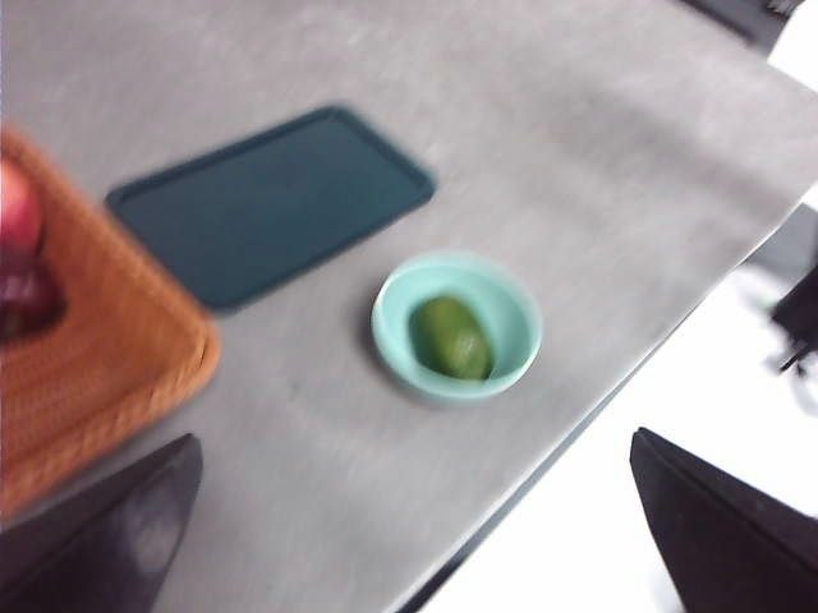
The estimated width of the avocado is 2 inches.
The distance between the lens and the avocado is 17 inches.
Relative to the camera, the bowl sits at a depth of 18 inches.
